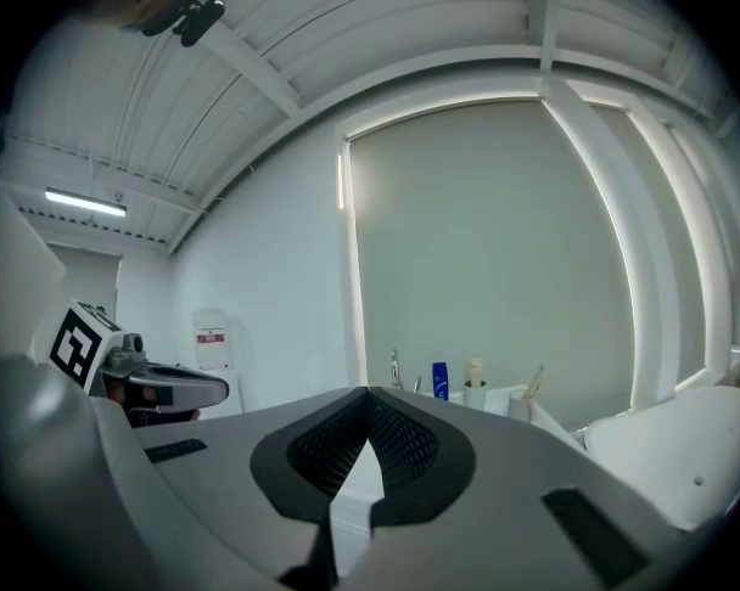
Input: the depth at the surface at <207, 228>?
a) 29 inches b) 44 inches c) 19 inches d) 67 inches
Output: d)
Input: Determine whether the surface at <358, 269> or the surface at <441, 213> is closer to the camera.
a) the surface at <441, 213> b) the surface at <358, 269>
Output: a)
Input: Kindly provide the distance between the surface at <312, 252> and the surface at <207, 228>.
a) 74 inches b) 161 inches
Output: a)
Input: From where this photo was taken, how far away is the surface at <312, 252>?
a) 37 inches b) 69 inches
Output: a)
Input: between the surface at <338, 307> and the surface at <275, 283> which is further from camera
a) the surface at <338, 307> b) the surface at <275, 283>
Output: b)
Input: Give the depth of the surface at <251, 364> relative to the camera.
a) 43 inches b) 68 inches c) 173 inches d) 108 inches
Output: a)
Input: What's the length of the vector from the surface at <441, 213> to the surface at <251, 364>?
a) 58 inches b) 165 inches c) 82 inches d) 116 inches
Output: a)
